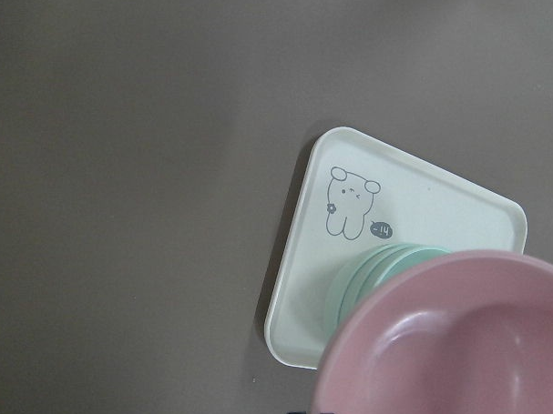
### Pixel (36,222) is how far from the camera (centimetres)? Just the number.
29.7

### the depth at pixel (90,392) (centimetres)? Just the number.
31.3

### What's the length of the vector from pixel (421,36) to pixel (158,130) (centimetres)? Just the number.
29.1

